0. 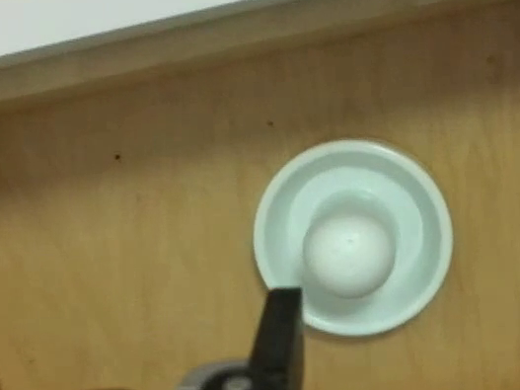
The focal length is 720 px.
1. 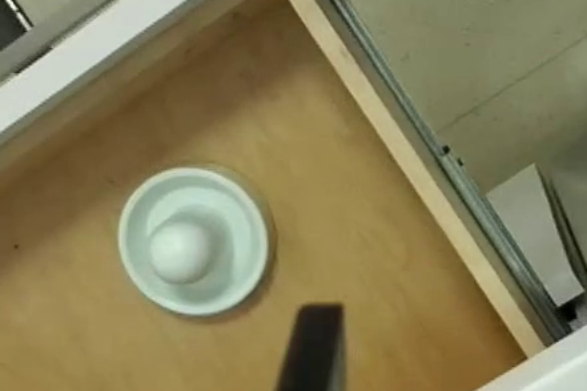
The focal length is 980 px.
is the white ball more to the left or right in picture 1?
left
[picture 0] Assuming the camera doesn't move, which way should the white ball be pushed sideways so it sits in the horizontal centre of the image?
left
